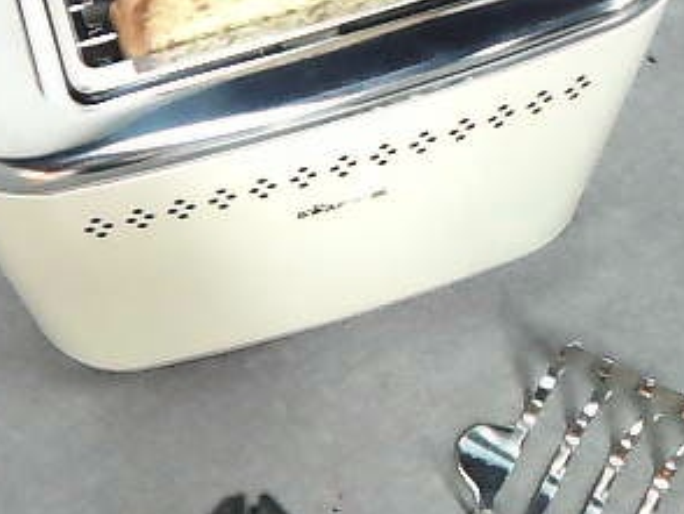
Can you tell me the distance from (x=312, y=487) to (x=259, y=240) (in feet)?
0.423

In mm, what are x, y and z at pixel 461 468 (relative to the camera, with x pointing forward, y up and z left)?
(442, -88, -50)

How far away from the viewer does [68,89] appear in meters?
0.304

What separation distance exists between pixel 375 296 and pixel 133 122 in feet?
0.545

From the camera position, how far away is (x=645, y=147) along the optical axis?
51.4cm

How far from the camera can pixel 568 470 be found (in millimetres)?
444

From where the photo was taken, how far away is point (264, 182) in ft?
1.074

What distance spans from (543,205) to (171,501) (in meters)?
0.194

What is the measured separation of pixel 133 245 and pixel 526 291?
0.677 feet

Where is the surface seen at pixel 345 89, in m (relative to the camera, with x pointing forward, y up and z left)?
(0.309, 0.048, -0.001)

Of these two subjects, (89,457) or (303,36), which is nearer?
(303,36)

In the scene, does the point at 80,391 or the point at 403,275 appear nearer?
the point at 403,275

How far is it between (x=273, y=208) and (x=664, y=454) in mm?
210

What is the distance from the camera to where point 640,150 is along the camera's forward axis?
514 millimetres

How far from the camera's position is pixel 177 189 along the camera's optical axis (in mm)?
316

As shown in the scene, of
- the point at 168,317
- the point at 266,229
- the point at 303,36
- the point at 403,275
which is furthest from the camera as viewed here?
the point at 403,275

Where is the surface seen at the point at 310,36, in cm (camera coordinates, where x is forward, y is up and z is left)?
(31.2, 6.4, 0.9)

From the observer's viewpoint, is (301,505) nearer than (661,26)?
Yes

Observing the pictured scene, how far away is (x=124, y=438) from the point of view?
0.448 meters

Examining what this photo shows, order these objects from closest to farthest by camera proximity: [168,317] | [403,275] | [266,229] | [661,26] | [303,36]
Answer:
[303,36]
[266,229]
[168,317]
[403,275]
[661,26]

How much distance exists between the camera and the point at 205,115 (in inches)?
11.87

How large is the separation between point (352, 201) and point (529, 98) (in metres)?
0.065

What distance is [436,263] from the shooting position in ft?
1.412
